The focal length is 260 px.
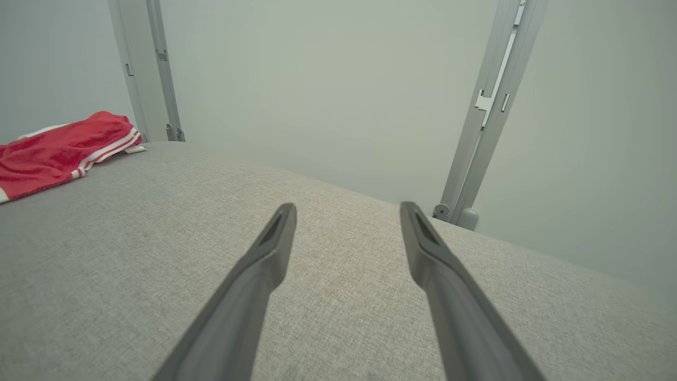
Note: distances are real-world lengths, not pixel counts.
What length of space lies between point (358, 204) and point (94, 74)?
890 millimetres

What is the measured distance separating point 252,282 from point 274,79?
0.74 metres

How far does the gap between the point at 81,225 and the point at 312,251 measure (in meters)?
0.23

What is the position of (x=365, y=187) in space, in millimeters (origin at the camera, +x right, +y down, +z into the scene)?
(74, -5, 712)

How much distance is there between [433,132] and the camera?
22.74 inches

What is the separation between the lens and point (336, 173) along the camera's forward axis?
0.74 metres

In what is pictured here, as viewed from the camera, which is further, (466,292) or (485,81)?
(485,81)

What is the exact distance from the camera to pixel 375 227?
292 mm

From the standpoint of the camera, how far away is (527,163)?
0.52m

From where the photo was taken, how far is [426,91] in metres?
0.55

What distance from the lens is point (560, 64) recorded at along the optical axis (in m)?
0.44

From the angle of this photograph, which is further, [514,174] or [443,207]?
[443,207]

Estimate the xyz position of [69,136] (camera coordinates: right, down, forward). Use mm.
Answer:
(-392, -77, 363)

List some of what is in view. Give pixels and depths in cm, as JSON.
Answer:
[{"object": "garment", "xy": [63, 151], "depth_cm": 34.7}]

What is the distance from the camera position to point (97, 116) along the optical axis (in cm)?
41.5

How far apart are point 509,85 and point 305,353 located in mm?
563

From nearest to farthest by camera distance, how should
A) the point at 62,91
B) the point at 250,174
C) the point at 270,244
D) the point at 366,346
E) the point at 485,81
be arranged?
the point at 270,244 → the point at 366,346 → the point at 250,174 → the point at 485,81 → the point at 62,91

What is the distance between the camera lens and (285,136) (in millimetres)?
775
